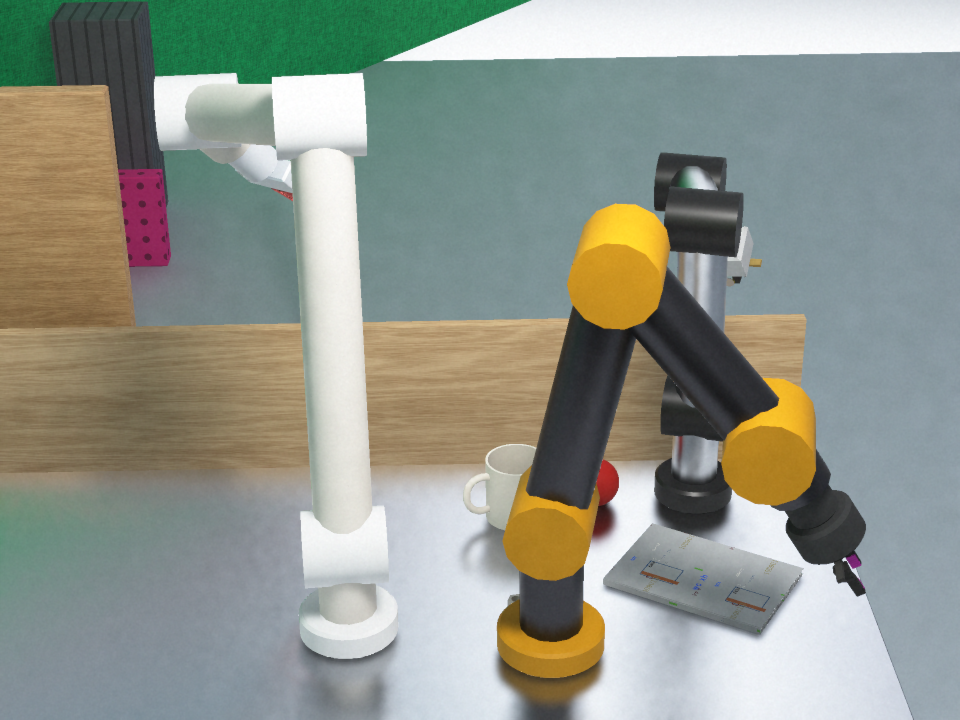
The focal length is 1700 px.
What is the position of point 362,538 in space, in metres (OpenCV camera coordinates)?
(-0.137, 0.208, 1.985)

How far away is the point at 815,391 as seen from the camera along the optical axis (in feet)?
13.521

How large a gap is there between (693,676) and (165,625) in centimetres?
64.8

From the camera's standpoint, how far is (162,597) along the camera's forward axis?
2149 millimetres

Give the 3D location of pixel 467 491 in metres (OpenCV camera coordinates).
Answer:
(-0.017, 0.174, 2.253)

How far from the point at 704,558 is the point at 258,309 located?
2.547m

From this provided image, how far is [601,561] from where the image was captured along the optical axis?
2210 millimetres

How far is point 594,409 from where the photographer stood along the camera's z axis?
1.850 metres

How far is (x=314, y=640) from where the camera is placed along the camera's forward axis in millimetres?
2033

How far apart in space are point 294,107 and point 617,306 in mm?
412

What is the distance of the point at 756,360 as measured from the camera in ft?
8.389

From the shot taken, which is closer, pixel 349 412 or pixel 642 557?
pixel 349 412

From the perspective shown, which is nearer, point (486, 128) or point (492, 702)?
point (492, 702)

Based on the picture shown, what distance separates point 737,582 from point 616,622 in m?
0.172

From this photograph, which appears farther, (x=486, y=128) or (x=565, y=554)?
(x=486, y=128)

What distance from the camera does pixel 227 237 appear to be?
16.350 ft

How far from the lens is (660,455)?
2631 millimetres
